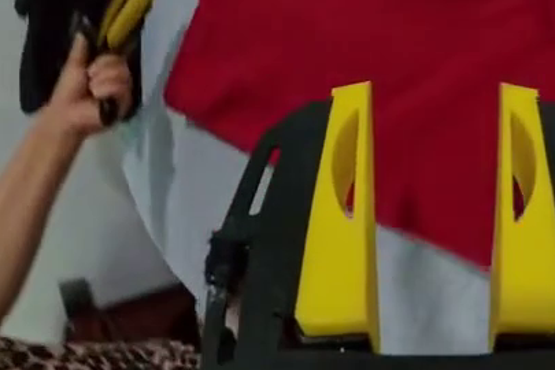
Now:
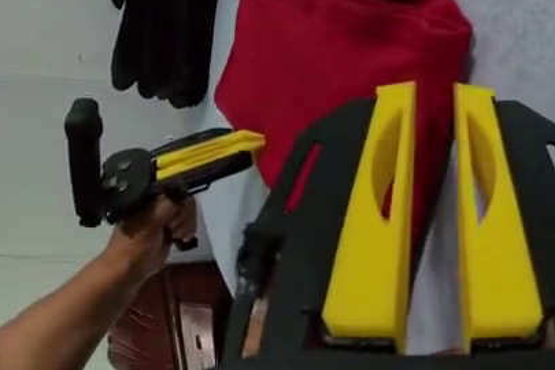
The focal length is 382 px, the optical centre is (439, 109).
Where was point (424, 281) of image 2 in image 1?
out of view
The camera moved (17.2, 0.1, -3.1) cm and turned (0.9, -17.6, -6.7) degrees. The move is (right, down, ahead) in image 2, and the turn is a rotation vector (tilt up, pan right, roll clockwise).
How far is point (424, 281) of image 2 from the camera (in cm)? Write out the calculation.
Same point in image 1: out of view, so can't triangulate
Estimated depth ≈ 26.8 cm
